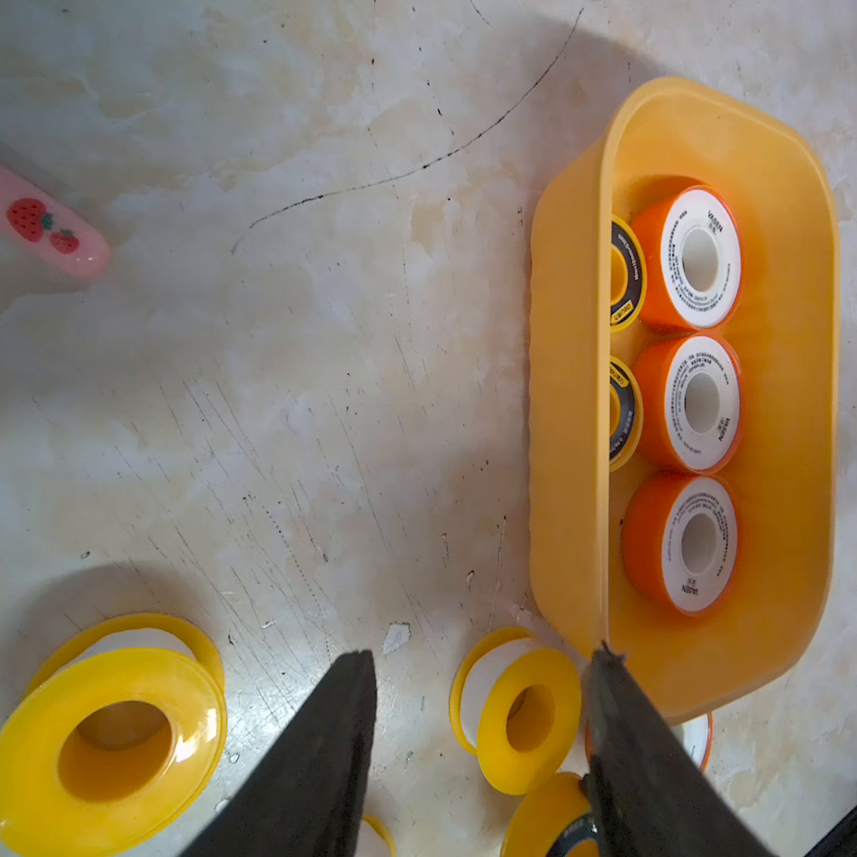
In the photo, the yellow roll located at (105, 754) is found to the left of the gripper.
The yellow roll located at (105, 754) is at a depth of 6.0 in.
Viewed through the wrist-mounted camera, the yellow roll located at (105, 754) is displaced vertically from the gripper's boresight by 2.8 in down.
